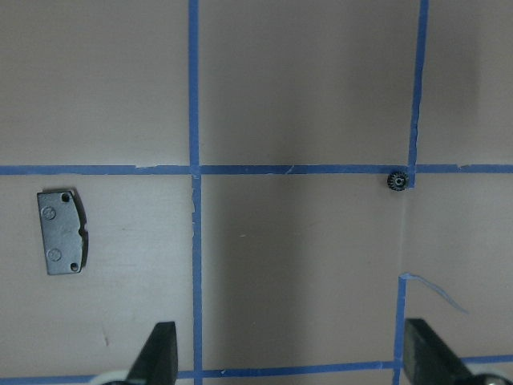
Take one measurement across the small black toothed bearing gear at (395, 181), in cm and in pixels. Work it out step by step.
Physical size ≈ 2.3 cm
Edges: (387, 181), (408, 181)
Apparent size = 408 - 387 = 21 px
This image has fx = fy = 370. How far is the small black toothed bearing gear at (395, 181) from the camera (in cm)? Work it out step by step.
Distance = focal length · physical size / apparent size = 370 · 2.3 / 21 = 40.5 cm
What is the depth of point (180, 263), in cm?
41.8
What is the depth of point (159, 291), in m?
0.42
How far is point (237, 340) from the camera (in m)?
0.44
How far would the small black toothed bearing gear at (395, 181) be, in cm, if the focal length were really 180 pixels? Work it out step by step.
Distance = focal length · physical size / apparent size = 180 · 2.3 / 21 = 19.7 cm
